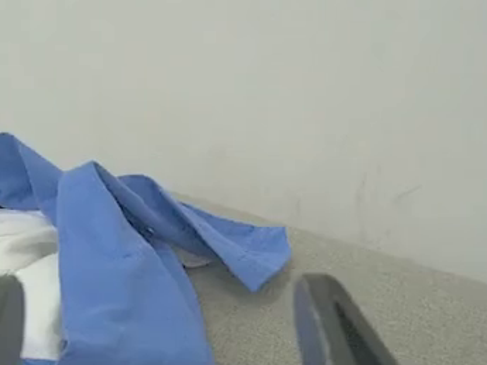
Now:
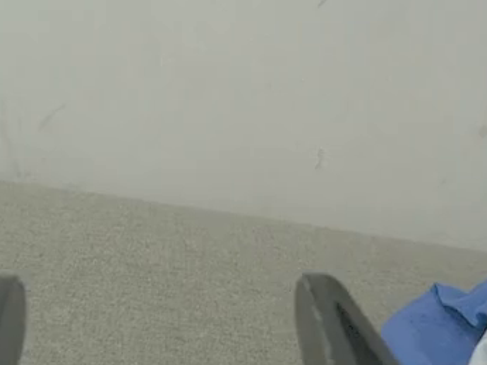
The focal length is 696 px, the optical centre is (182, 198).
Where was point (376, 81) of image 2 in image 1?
out of view
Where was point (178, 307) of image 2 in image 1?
out of view
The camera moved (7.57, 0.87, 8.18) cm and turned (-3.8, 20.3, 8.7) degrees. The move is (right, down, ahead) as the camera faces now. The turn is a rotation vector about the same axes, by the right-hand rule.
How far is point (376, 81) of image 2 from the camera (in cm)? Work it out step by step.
In image 1: out of view, so can't triangulate
Depth by eye ≈ 55.4 cm
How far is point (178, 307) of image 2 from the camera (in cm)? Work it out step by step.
In image 1: out of view, so can't triangulate
Depth by eye ≈ 32.9 cm
